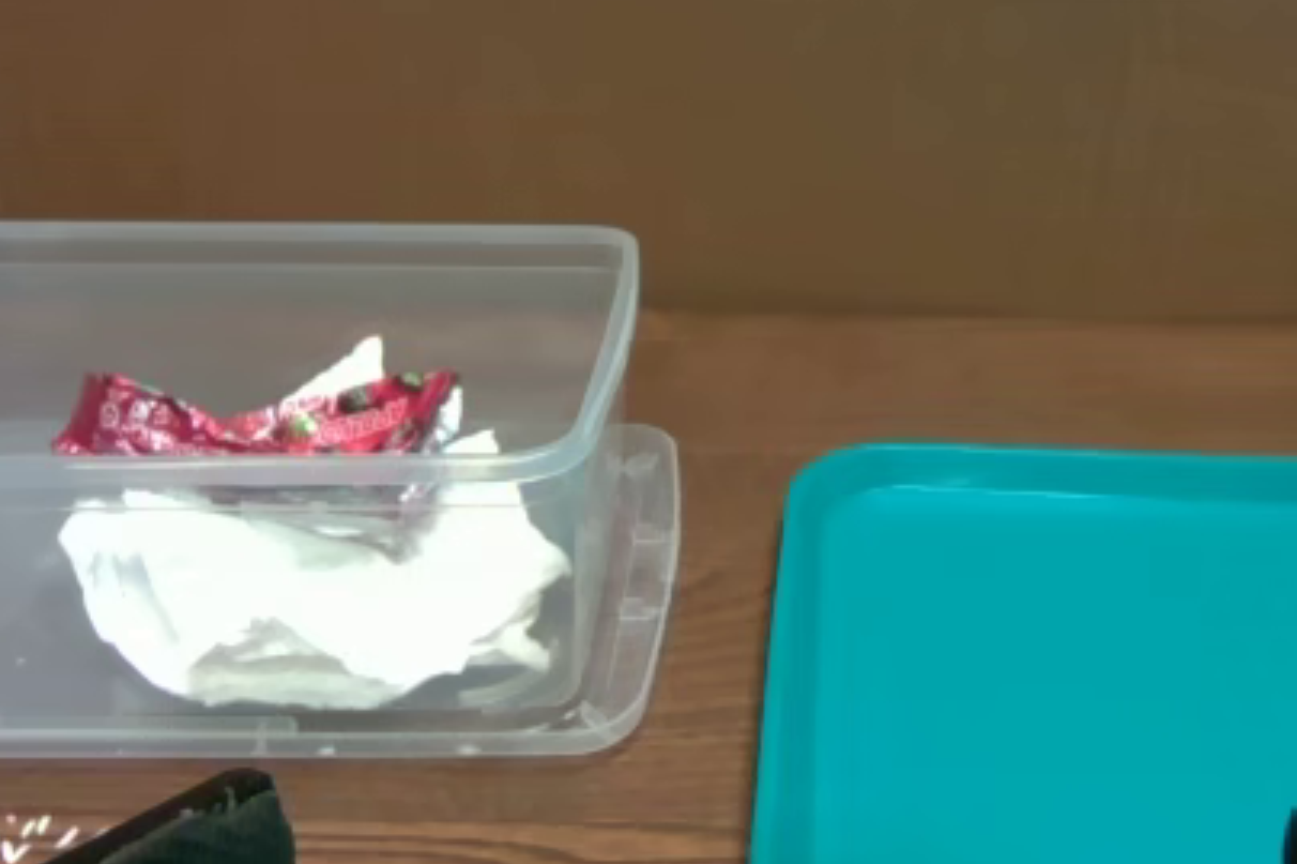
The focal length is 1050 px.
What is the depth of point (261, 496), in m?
0.277
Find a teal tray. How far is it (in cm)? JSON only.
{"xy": [1105, 643], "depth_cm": 36.7}
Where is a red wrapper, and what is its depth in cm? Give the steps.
Pixel: (130, 422)
Endpoints: (75, 414), (438, 414)
Apparent size = 438 - 75 = 363 px
Real size ≈ 12.3 cm
Distance from the camera = focal length · real size / apparent size = 1050 · 12.3 / 363 = 35.6 cm
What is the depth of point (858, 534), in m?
0.419
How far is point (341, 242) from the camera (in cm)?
41.3
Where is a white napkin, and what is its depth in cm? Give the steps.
Pixel: (258, 611)
Endpoints: (86, 603), (542, 594)
Apparent size = √((542 - 86)² + (603 - 594)²) = 456 px
Real size ≈ 13.4 cm
Distance from the camera = focal length · real size / apparent size = 1050 · 13.4 / 456 = 30.9 cm
